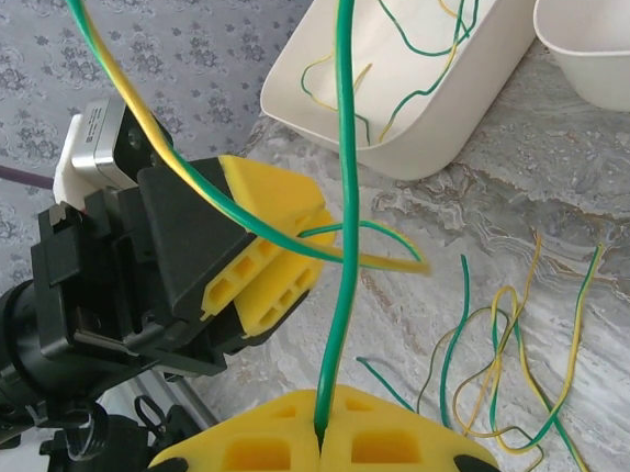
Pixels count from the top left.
Looking at this photo, is the spot at pixel <3, 17> or the spot at pixel <233, 277> farther from where the picture was taken? It would be the spot at pixel <3, 17>.
Which sits in front relative to the camera, the spot at pixel <261, 337> or the spot at pixel <101, 374>? The spot at pixel <101, 374> sits closer.
depth of the spot at pixel <510, 113>
I need it in m. I'd say 0.354 m.
How far from the spot at pixel <3, 17> is the spot at pixel <510, 113>, in m? It comes to 0.565 m.
Please tell me the depth of the spot at pixel <594, 346> as seen from the camera. I need it in m. 0.252 m.
What's the distance from my viewpoint to the spot at pixel <27, 121>, in m? The spot at pixel <27, 121> sits about 0.534 m away.
